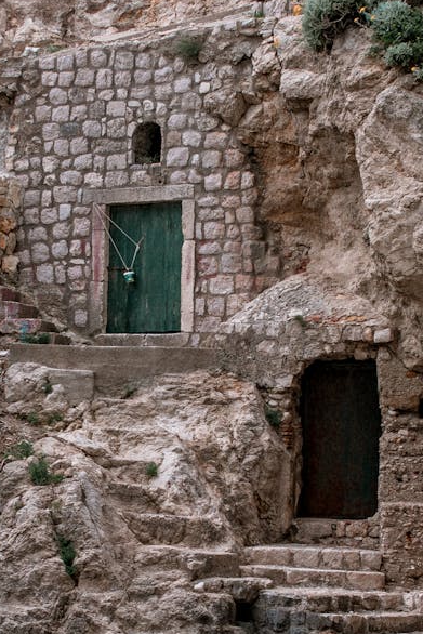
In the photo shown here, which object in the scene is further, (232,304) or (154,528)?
(232,304)

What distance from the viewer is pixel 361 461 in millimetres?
15176

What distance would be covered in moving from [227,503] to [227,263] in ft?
12.4

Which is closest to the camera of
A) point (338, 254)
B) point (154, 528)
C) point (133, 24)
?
point (154, 528)

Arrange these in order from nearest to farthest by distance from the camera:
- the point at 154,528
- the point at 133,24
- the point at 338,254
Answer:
the point at 154,528 < the point at 338,254 < the point at 133,24

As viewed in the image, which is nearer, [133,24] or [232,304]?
[232,304]

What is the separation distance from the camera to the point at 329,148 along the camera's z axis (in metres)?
15.5

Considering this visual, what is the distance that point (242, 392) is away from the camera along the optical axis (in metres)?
15.1

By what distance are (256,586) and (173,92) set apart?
24.1 feet

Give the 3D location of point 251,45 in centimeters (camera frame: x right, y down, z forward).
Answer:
(51, -343, 1691)

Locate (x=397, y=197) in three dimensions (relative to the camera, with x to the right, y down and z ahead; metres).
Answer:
(1.93, -1.23, 13.71)

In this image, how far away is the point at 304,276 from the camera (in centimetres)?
1593

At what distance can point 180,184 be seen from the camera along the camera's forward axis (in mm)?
17186

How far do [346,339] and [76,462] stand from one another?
352cm

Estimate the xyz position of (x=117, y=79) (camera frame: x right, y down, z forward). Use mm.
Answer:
(-1257, -3154, 17707)

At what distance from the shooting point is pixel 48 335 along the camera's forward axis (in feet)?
53.6

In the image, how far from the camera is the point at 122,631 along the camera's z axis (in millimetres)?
11944

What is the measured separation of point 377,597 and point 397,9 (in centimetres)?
619

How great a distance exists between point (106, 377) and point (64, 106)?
432cm

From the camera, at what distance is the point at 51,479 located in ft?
42.9

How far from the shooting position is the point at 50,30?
20.5 meters

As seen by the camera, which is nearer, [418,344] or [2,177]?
[418,344]

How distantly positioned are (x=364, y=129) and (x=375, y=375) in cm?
288
